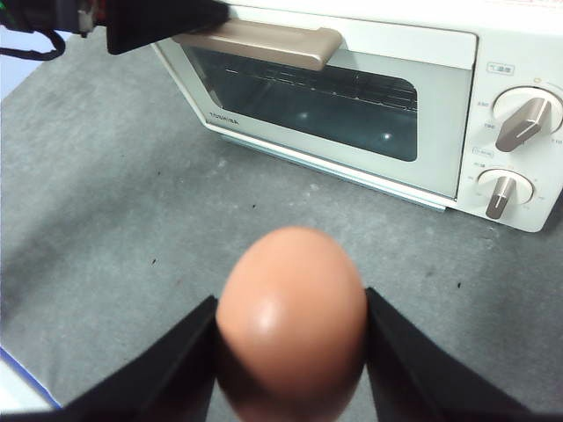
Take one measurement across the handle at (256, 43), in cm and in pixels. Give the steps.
Real size: about 2.5 cm
Opposite edges: (255, 58), (260, 22)
Size in pixels = sqrt((260 - 255)^2 + (58 - 22)^2) = 36 px
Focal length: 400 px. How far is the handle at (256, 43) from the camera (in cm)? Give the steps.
Depth = focal length * real size / size in pixels = 400 * 2.5 / 36 = 27.8 cm
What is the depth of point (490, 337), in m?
0.307
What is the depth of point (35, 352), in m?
0.407
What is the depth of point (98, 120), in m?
0.587
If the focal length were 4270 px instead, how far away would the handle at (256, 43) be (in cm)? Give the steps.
Depth = focal length * real size / size in pixels = 4270 * 2.5 / 36 = 296.5 cm
